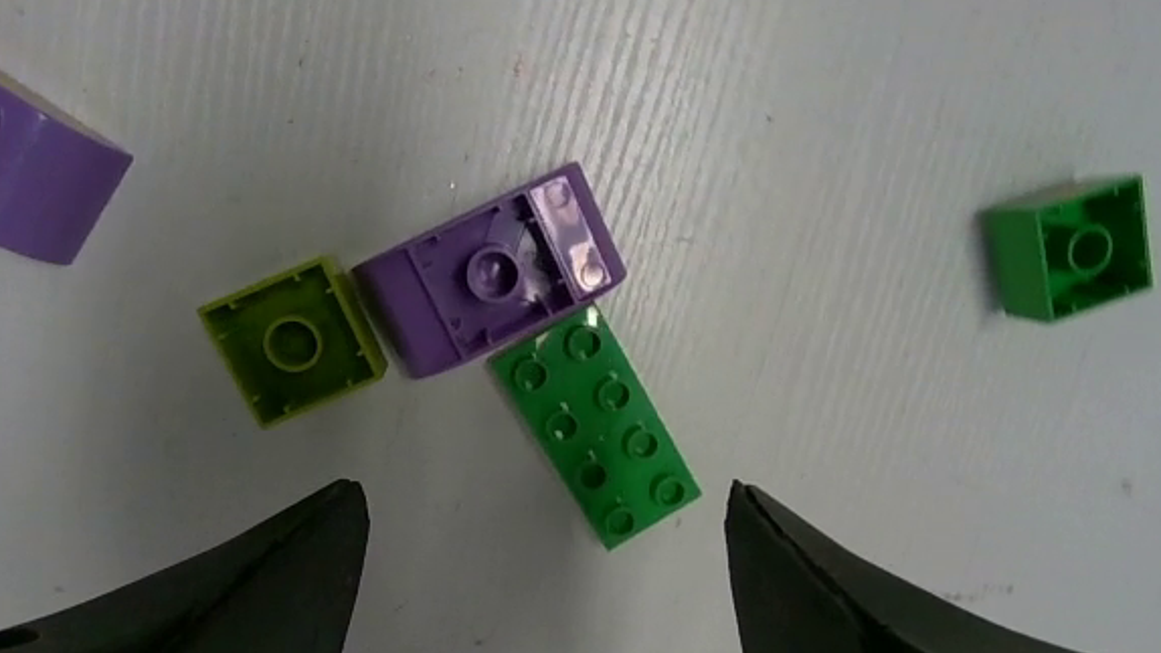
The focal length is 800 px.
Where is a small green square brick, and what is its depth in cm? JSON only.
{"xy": [1066, 247], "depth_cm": 20.8}
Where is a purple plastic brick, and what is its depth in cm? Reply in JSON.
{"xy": [492, 277], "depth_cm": 19.1}
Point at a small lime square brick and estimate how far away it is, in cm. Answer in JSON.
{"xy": [296, 338], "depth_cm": 18.8}
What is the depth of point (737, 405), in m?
0.229
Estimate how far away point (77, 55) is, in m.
0.183
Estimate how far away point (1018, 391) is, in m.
0.241
